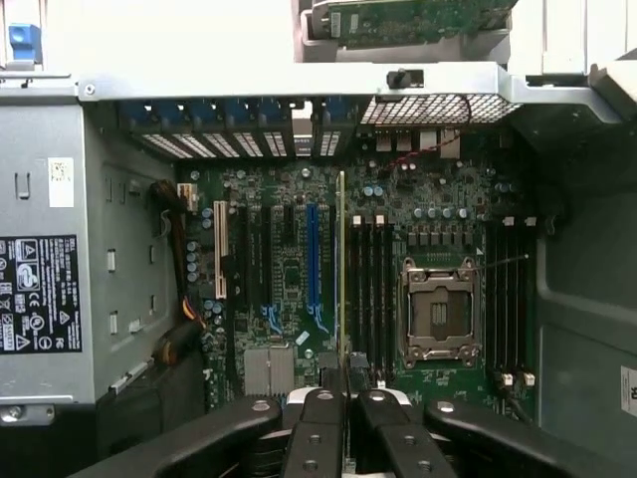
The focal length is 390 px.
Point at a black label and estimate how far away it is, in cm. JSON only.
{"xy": [39, 295], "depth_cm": 21.1}
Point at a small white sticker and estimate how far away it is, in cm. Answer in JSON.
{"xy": [61, 182], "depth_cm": 21.0}
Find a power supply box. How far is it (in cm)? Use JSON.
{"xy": [120, 299], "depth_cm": 25.0}
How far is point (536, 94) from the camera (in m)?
0.225
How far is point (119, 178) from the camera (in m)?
0.249
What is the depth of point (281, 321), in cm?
36.0
